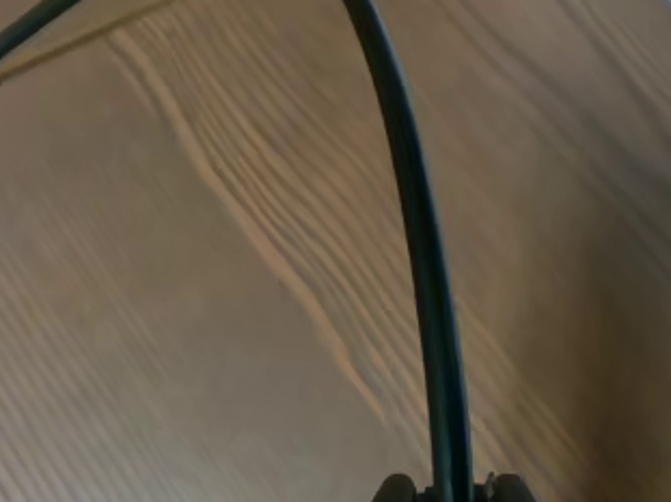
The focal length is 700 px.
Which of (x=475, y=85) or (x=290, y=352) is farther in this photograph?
(x=475, y=85)

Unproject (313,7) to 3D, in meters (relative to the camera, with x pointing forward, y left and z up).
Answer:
(0.482, 0.012, 0.163)

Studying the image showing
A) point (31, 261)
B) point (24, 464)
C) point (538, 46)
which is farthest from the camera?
point (538, 46)

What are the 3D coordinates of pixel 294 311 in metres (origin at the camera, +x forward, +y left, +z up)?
(0.409, 0.021, -0.035)

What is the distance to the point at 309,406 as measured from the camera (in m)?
0.391

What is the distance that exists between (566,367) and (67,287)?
28.5 centimetres

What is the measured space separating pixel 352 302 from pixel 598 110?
8.57 inches

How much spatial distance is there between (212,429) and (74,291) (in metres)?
0.108

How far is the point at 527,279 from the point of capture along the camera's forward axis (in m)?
0.419

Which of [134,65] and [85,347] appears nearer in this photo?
[85,347]

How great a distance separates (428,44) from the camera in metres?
0.476

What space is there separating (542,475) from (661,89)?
0.929 feet

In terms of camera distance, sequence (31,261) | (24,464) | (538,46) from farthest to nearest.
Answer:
(538,46) > (31,261) > (24,464)

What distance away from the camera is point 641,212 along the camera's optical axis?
436 millimetres

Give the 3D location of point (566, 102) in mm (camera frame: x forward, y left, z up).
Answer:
(464, -158, 102)

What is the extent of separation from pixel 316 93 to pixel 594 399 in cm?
25.8

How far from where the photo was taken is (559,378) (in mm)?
397

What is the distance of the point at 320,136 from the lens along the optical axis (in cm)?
44.8

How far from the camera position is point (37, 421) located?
0.387m

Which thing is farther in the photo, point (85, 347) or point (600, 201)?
point (600, 201)

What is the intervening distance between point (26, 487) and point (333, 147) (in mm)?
248

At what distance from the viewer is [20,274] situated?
16.30 inches

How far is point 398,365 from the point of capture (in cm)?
39.9
